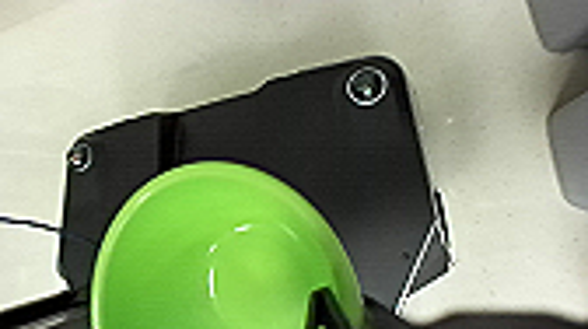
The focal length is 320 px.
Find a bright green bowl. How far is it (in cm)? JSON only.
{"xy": [222, 250], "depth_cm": 17.2}
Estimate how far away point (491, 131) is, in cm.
64.5
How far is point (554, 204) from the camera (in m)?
0.60
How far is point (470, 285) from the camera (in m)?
0.63
